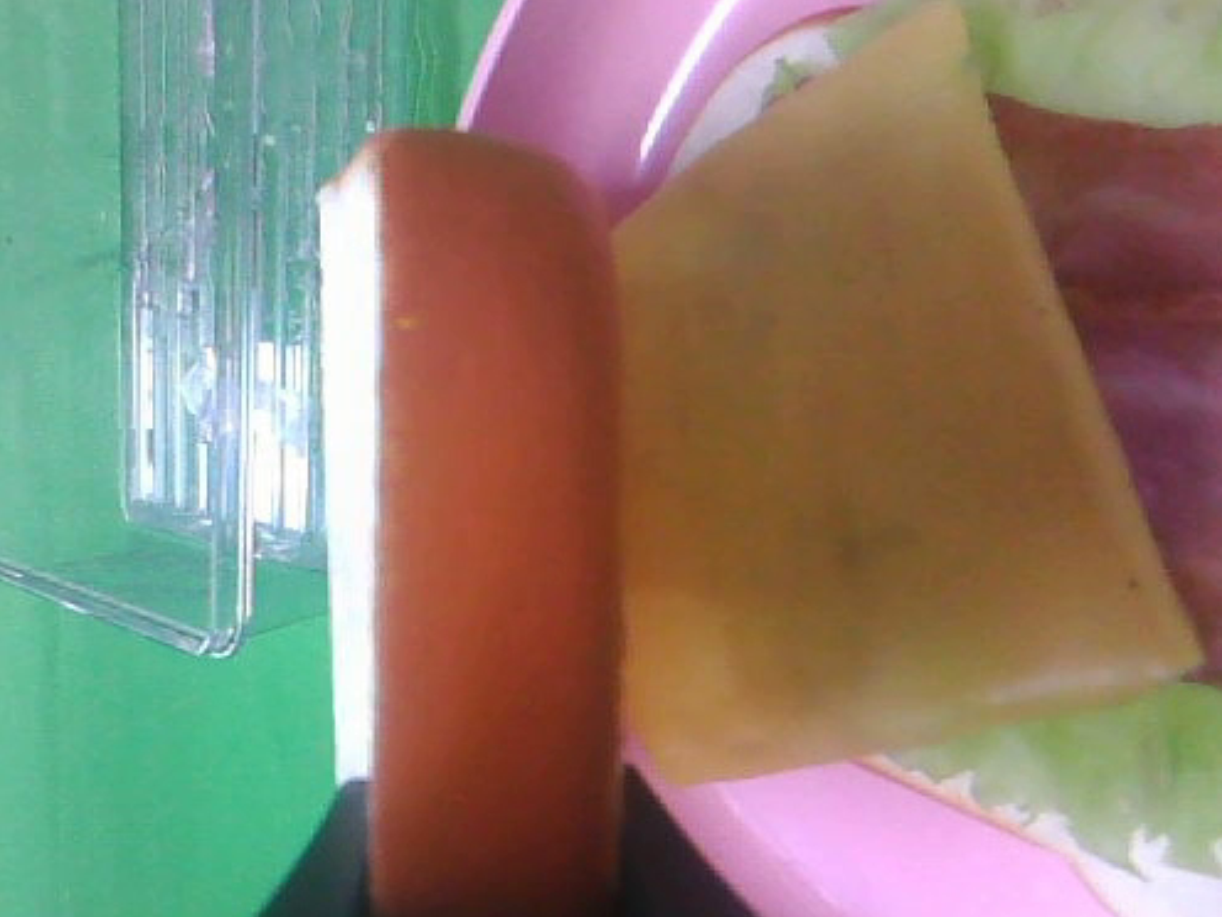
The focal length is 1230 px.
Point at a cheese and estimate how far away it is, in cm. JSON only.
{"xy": [888, 548], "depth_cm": 14.5}
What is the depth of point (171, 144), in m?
0.332
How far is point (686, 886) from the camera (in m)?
0.093
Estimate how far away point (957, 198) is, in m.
0.143
